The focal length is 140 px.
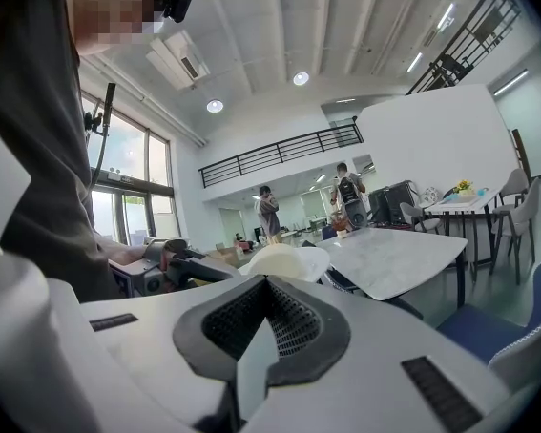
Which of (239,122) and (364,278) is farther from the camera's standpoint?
(239,122)

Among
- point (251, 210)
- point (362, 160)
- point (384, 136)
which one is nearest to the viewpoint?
point (384, 136)

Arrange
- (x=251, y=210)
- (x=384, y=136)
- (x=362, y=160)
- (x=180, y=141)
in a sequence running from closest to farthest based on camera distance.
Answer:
(x=384, y=136), (x=180, y=141), (x=362, y=160), (x=251, y=210)

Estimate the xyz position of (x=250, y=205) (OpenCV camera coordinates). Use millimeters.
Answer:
(-1041, -567, 7431)

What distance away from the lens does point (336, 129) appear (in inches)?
170.03

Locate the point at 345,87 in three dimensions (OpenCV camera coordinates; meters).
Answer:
(2.996, -4.957, 4.014)

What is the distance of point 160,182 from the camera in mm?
3474

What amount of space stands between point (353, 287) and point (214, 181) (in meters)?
5.203

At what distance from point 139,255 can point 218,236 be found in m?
5.570

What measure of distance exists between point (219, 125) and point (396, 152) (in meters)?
5.854

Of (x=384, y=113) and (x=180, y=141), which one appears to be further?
(x=180, y=141)

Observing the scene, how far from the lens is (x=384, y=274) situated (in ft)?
1.739

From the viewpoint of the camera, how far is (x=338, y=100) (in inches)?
167.60

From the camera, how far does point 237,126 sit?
183.86 inches

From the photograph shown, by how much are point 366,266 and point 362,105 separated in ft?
24.241

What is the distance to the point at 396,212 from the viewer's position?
2.854 meters

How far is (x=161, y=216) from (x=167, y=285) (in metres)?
4.150

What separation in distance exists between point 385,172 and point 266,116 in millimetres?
4365

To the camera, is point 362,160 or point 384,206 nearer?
point 384,206

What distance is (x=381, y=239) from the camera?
92.7cm

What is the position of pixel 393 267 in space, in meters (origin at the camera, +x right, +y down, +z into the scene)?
(0.569, 0.245, 0.542)

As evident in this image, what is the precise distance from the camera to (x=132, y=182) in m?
2.402

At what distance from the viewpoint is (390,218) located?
122.40 inches
